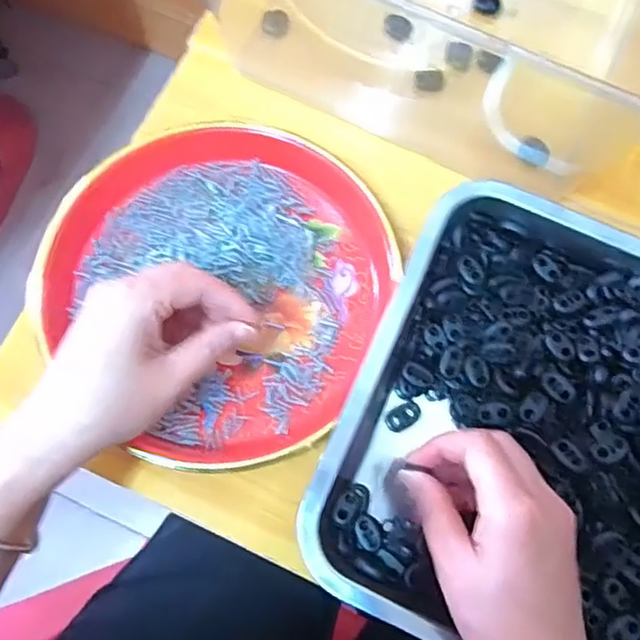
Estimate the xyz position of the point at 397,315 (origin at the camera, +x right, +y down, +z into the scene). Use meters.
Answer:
(0.046, -0.002, 0.368)

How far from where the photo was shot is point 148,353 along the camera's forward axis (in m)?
0.297

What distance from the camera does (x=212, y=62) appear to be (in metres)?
0.468

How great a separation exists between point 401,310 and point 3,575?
0.830ft

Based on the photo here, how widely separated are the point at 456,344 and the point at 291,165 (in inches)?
6.70

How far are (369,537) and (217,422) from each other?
11.3 centimetres

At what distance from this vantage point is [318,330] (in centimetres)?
39.6

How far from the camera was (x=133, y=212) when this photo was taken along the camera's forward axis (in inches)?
16.33

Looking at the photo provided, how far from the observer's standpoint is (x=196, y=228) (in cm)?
41.1

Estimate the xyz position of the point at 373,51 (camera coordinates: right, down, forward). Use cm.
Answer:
(4.2, -21.2, 48.5)

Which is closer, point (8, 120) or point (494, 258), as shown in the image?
point (494, 258)

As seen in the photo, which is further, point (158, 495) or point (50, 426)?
point (158, 495)

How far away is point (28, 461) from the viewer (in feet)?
0.910

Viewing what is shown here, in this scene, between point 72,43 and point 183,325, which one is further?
point 72,43

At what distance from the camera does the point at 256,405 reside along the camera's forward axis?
1.256 feet

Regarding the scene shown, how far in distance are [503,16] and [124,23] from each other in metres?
0.749

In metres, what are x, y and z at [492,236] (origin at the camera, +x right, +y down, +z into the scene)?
(0.114, -0.055, 0.407)

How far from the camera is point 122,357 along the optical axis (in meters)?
0.282

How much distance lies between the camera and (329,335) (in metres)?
0.394

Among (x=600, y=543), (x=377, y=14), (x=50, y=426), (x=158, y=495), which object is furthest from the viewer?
(x=377, y=14)

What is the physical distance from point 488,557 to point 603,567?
0.095m

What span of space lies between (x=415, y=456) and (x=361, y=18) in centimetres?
35.3

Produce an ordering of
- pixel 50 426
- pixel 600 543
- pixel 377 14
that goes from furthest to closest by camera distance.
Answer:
pixel 377 14 > pixel 600 543 > pixel 50 426
